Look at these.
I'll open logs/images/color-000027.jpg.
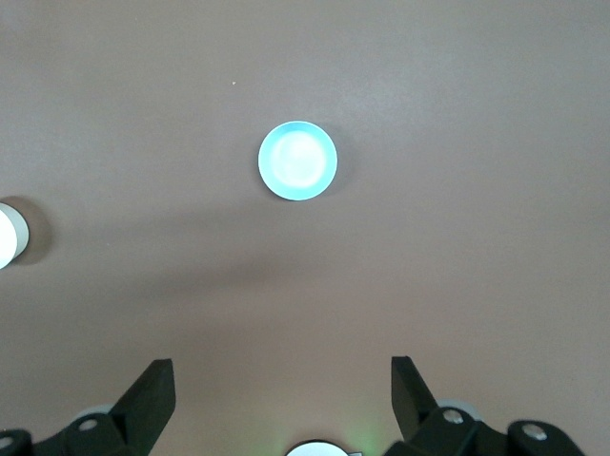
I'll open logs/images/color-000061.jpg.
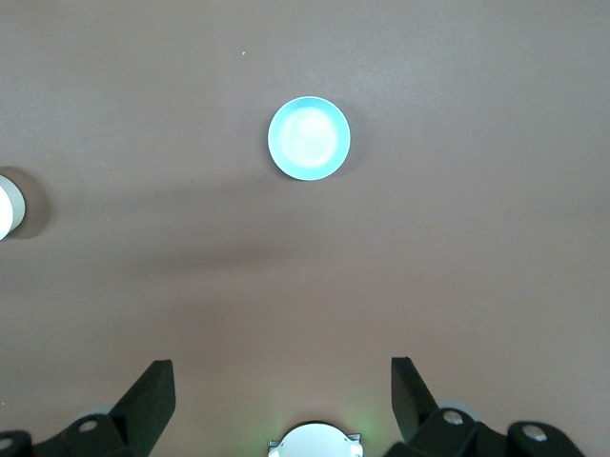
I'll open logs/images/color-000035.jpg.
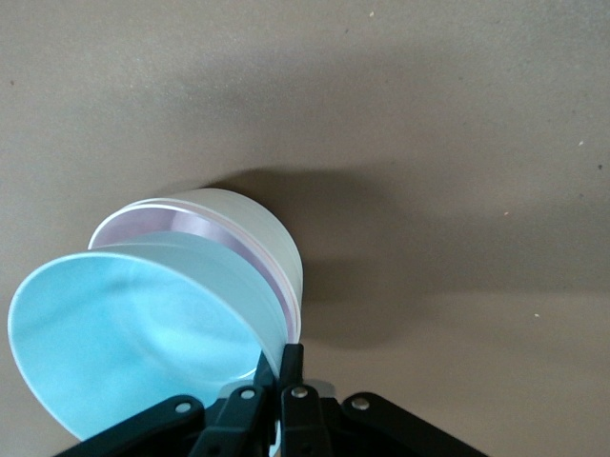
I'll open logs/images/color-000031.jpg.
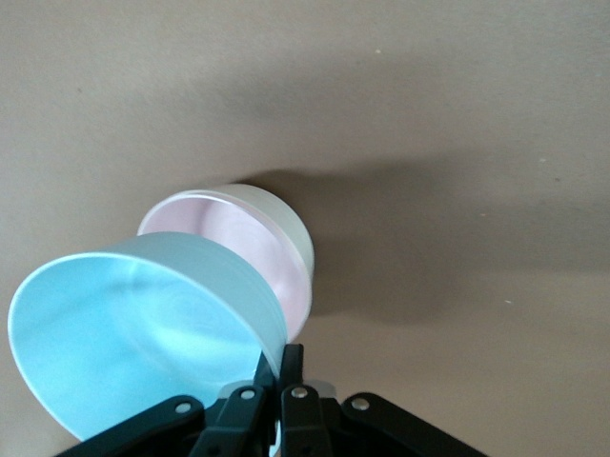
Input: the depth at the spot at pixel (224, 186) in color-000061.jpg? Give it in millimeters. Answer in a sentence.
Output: The camera is separated from the spot at pixel (224, 186) in color-000061.jpg by 596 mm.
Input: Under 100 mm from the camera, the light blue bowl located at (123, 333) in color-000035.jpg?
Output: No
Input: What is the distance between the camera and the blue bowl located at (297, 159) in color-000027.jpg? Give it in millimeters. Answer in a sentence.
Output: By my estimate, the blue bowl located at (297, 159) in color-000027.jpg is 602 mm from the camera.
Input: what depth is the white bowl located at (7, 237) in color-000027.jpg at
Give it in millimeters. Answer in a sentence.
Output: The range from the camera to the white bowl located at (7, 237) in color-000027.jpg is 566 mm.
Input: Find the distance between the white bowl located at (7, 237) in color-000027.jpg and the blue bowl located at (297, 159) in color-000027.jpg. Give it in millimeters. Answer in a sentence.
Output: Measured point to point, the white bowl located at (7, 237) in color-000027.jpg and the blue bowl located at (297, 159) in color-000027.jpg are 467 mm apart.
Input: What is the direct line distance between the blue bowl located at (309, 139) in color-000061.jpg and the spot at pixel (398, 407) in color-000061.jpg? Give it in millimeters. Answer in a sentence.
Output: The actual distance between the blue bowl located at (309, 139) in color-000061.jpg and the spot at pixel (398, 407) in color-000061.jpg is close to 489 mm.
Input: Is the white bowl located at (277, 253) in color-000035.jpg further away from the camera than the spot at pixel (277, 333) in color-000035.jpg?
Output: Yes
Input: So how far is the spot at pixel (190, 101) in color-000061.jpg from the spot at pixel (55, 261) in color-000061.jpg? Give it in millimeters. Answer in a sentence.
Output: The spot at pixel (55, 261) in color-000061.jpg lies at a distance from the spot at pixel (190, 101) in color-000061.jpg of about 363 mm.
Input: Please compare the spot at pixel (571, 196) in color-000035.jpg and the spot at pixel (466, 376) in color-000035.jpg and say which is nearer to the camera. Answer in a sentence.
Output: Weighing the spot at pixel (571, 196) in color-000035.jpg against the spot at pixel (466, 376) in color-000035.jpg for camera distance, the nearer is the spot at pixel (571, 196) in color-000035.jpg.
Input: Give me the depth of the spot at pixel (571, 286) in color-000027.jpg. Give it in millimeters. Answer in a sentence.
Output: The spot at pixel (571, 286) in color-000027.jpg appears at a camera distance of 654 mm.
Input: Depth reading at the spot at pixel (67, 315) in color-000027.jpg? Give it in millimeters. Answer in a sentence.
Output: From the lens, the spot at pixel (67, 315) in color-000027.jpg is about 657 mm away.
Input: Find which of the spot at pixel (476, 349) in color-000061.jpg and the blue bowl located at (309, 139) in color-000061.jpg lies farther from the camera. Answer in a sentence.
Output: Of the spot at pixel (476, 349) in color-000061.jpg and the blue bowl located at (309, 139) in color-000061.jpg, the one with the larger depth is the spot at pixel (476, 349) in color-000061.jpg.
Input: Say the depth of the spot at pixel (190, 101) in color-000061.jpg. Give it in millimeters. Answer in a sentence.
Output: From the lens, the spot at pixel (190, 101) in color-000061.jpg is about 560 mm away.
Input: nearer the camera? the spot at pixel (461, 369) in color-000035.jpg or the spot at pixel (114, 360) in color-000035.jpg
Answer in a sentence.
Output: Measured from the camera, the closer of the spot at pixel (461, 369) in color-000035.jpg and the spot at pixel (114, 360) in color-000035.jpg is the spot at pixel (114, 360) in color-000035.jpg.
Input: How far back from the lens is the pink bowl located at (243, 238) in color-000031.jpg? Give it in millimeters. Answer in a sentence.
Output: The camera sees the pink bowl located at (243, 238) in color-000031.jpg at a depth of 261 mm.
